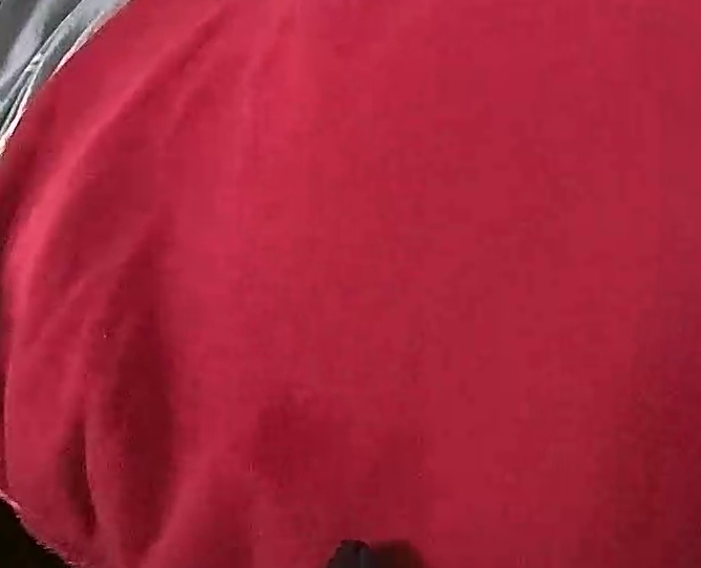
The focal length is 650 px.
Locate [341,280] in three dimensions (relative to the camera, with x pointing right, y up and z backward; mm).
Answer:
(-2, 1, -148)

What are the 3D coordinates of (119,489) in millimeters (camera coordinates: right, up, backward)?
(-63, -49, -156)

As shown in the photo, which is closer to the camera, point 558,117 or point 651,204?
point 651,204

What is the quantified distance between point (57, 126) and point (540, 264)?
25.0cm

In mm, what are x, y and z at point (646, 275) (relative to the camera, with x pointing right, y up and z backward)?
(53, 2, -109)

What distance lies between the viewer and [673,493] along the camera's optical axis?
0.093m

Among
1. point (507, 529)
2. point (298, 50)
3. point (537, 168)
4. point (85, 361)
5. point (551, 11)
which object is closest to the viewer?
point (507, 529)

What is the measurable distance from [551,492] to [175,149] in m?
0.170

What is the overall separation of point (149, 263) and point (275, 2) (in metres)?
0.115

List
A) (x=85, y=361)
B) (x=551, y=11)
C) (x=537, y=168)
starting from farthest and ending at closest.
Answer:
(x=85, y=361) → (x=551, y=11) → (x=537, y=168)

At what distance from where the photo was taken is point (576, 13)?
154 millimetres

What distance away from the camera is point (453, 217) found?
14.0 cm

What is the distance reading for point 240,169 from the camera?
0.190 meters

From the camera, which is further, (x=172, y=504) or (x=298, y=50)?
(x=298, y=50)

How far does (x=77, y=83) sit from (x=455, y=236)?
243 millimetres

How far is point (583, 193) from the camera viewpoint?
0.125 metres

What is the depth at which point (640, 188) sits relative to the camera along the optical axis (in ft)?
0.389

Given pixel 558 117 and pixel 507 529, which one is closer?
pixel 507 529

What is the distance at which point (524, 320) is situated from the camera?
12.0 cm

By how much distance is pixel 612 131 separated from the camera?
0.129 m

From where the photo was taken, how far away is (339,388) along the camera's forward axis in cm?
13.7

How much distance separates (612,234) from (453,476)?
2.18 inches

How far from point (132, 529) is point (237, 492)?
0.037 meters
